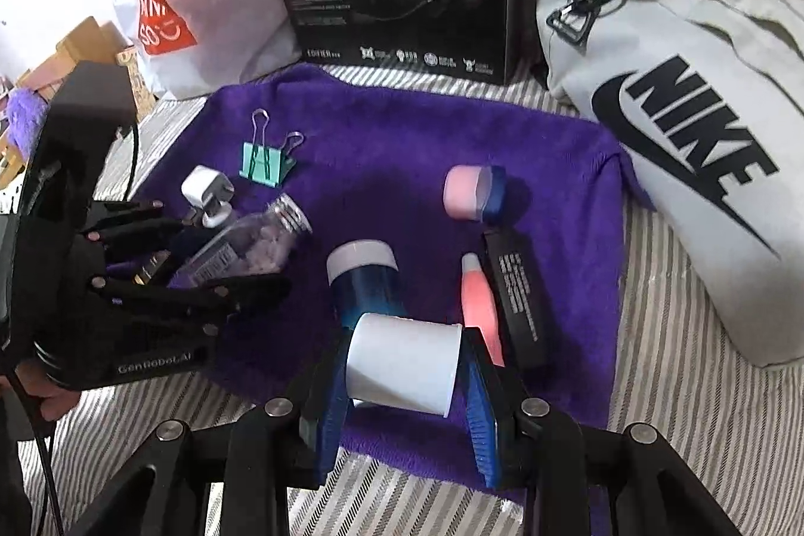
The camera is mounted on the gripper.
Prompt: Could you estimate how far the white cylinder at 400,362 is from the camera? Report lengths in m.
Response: 0.100 metres.

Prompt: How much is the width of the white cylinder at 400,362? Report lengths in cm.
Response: 3.2 centimetres.

